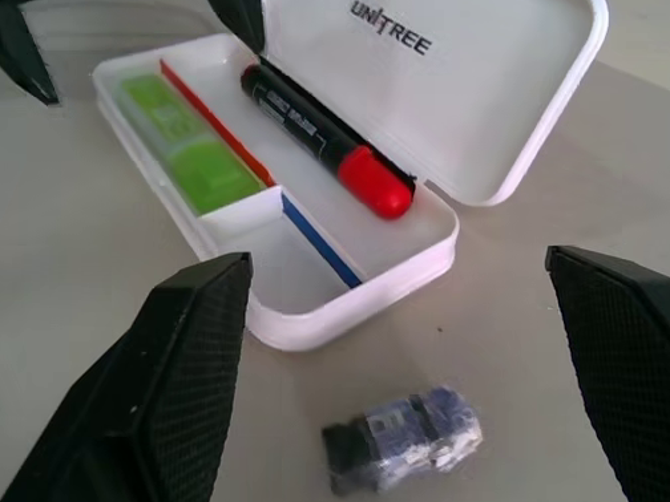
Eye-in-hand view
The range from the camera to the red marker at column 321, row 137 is 233 millimeters.
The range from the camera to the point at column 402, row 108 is 225 millimeters.
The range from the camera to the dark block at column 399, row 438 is 143 millimeters.
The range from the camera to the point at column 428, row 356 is 179 millimeters.
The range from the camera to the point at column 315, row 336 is 173 millimeters.
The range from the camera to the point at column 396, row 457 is 140 millimeters.
